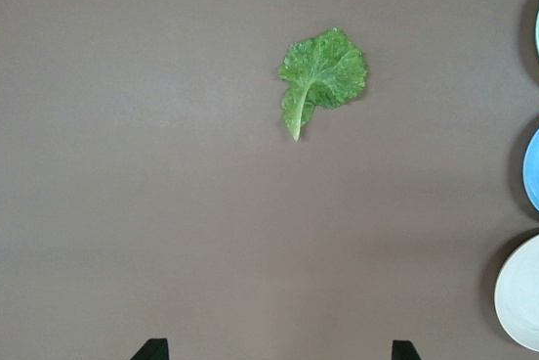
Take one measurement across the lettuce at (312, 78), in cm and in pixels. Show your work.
Real size: about 13.6 cm
Edge pixels: (282, 101), (355, 47)
Apparent size = sqrt((355 - 282)^2 + (101 - 47)^2) = 91 px
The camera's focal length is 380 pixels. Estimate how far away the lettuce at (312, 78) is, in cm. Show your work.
Distance from the camera = focal length * real size / apparent size = 380 * 13.6 / 91 = 56.8 cm
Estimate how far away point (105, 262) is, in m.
0.672
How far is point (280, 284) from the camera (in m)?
0.669
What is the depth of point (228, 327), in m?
0.692
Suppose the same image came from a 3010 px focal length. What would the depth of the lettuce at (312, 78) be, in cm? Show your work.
Distance from the camera = focal length * real size / apparent size = 3010 * 13.6 / 91 = 449.8 cm
